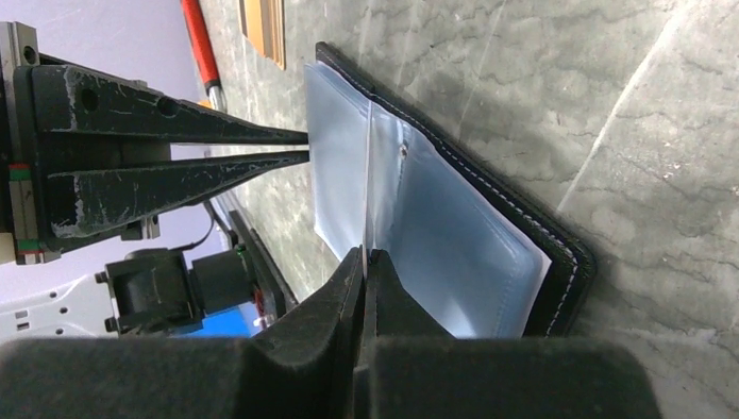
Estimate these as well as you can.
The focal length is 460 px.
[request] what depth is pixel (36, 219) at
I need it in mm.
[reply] 154 millimeters.
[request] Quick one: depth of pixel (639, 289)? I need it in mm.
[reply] 93 millimeters.
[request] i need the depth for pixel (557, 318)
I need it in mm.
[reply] 108 millimeters.
